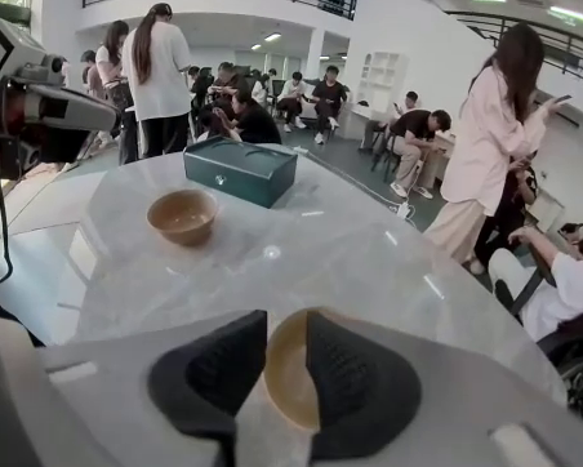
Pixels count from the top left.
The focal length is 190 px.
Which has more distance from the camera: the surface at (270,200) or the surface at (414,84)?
surface at (414,84)
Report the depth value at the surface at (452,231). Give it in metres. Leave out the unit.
0.85
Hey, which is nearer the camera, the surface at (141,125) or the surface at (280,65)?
surface at (141,125)
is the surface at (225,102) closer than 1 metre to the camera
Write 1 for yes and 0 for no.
0
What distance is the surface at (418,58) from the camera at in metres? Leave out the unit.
2.28
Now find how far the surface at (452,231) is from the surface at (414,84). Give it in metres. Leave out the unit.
3.41
